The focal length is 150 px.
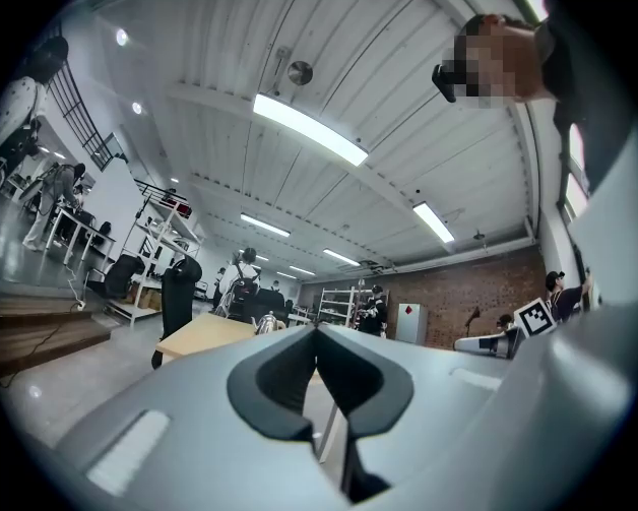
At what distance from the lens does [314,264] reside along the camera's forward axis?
4.197 metres

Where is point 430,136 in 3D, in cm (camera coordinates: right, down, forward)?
(86.1, -91.4, 85.4)

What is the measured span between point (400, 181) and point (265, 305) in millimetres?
1668

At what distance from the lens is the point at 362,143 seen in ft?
3.577

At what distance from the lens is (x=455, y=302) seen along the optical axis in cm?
191.7

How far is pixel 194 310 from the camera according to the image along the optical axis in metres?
3.299

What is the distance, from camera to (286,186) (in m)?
1.763

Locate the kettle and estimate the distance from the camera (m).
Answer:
(264, 321), 0.628 m

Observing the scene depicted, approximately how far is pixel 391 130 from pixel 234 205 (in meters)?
2.501

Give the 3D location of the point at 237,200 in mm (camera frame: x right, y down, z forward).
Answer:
(-1181, -795, 1995)

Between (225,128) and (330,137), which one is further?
(225,128)

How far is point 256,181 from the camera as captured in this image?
1.747 metres

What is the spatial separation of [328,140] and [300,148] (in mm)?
491

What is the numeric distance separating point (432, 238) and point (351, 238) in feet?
4.354

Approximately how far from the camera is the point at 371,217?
2.004 meters

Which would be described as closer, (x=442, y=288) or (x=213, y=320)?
(x=213, y=320)

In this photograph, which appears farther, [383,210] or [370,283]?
[370,283]

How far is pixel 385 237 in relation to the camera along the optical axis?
2375mm
